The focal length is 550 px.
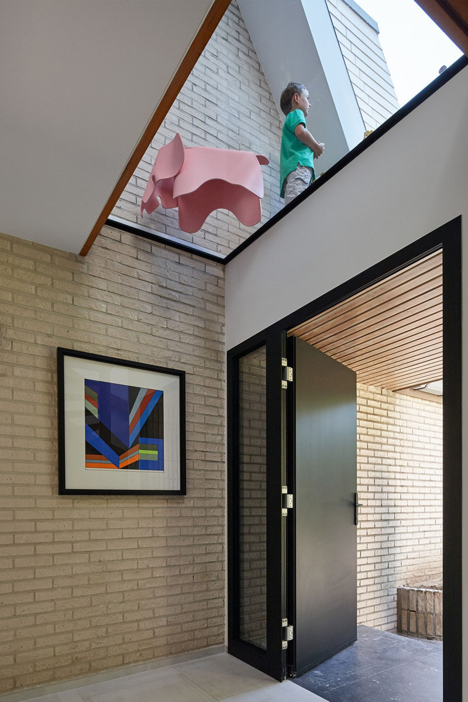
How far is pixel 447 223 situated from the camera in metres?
2.52

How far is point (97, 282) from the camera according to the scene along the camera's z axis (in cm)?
391

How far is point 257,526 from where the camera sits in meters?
4.01

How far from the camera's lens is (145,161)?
457 cm

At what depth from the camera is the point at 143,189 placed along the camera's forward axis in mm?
4496

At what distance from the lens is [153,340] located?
416 cm

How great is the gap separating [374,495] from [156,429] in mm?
2839

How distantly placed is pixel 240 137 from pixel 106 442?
10.9 ft

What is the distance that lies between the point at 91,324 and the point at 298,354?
151 centimetres

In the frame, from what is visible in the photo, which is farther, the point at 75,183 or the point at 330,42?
the point at 330,42

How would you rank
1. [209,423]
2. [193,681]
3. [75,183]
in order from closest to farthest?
[75,183]
[193,681]
[209,423]

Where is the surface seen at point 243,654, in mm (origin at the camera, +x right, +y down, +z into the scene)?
(70, 2214, 3979)

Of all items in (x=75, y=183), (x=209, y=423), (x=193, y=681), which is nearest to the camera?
(x=75, y=183)

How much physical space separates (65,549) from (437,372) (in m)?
3.63

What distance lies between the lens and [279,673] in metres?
3.59

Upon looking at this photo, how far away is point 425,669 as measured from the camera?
377cm

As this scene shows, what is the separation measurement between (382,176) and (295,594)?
2.74 m

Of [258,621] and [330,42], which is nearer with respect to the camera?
[258,621]

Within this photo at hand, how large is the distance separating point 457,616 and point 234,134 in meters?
4.55

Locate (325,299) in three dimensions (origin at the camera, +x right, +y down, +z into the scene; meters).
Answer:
(0.58, -0.32, 3.44)

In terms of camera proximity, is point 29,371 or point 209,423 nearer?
point 29,371

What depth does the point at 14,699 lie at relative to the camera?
315 cm

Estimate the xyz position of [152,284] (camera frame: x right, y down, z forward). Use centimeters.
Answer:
(-63, -51, 421)
